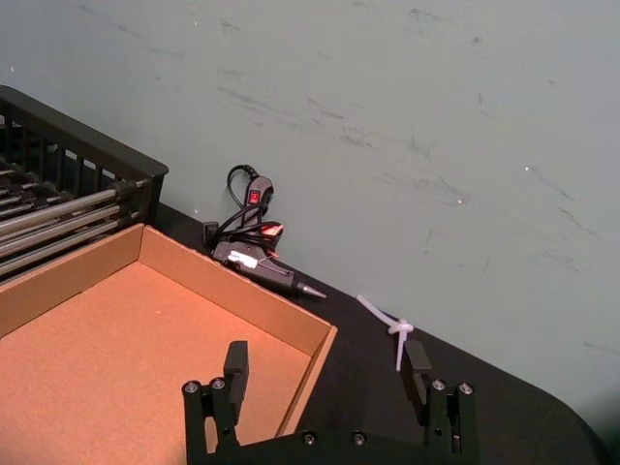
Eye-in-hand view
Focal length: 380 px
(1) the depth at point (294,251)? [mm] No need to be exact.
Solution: 443 mm.
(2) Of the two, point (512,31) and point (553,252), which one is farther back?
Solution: Point (553,252).
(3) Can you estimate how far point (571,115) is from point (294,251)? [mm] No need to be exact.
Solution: 293 mm.
